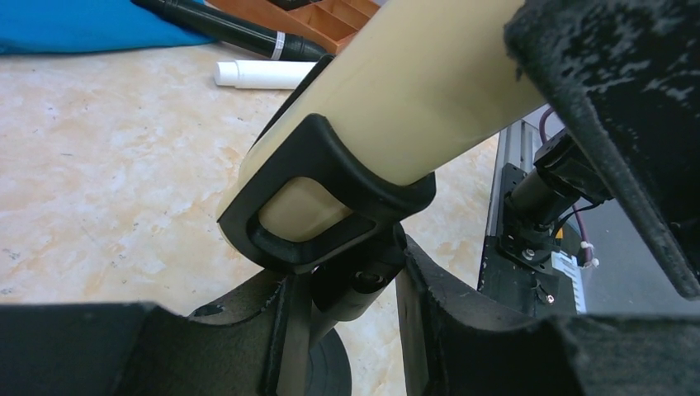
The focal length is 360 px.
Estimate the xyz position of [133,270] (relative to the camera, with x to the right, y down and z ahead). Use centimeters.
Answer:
(-15.1, 4.9, 24.0)

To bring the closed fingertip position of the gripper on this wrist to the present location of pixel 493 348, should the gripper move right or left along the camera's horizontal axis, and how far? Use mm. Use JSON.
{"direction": "right", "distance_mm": 18}

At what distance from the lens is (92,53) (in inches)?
14.23

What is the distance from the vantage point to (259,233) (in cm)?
9.7

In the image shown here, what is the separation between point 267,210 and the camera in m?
0.092

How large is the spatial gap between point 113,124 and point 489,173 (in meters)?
0.459

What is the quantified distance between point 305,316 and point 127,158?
0.873 ft

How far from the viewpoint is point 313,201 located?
0.087 metres

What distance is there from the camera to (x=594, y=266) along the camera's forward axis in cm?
45.6

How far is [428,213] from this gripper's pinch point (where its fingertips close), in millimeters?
267

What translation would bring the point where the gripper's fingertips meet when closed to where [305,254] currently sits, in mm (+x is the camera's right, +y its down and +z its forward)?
(-14, -4, -51)

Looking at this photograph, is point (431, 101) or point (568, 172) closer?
point (431, 101)

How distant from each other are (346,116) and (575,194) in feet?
1.374

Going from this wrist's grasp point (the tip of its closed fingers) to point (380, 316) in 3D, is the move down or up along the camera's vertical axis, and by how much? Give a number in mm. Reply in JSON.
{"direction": "down", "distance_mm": 77}

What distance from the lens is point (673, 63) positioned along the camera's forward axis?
43mm

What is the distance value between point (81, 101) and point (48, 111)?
0.091 feet

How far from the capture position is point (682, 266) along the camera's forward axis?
7.0 centimetres

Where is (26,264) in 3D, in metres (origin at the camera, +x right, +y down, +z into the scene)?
(-0.203, 0.041, 0.217)

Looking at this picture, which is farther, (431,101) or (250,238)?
(250,238)

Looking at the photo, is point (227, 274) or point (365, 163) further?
point (227, 274)

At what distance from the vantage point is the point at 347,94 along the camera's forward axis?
0.072 metres

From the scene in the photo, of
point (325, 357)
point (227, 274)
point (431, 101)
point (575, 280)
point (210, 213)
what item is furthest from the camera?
point (575, 280)

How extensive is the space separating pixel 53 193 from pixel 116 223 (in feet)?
0.161

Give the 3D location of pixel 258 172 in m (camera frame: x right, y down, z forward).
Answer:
(-0.023, -0.006, 0.084)

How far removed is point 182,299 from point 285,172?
0.665ft

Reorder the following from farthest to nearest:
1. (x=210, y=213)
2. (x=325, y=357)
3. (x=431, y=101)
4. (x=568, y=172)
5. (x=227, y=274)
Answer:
(x=568, y=172), (x=210, y=213), (x=227, y=274), (x=325, y=357), (x=431, y=101)

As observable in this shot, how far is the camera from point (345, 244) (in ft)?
0.306
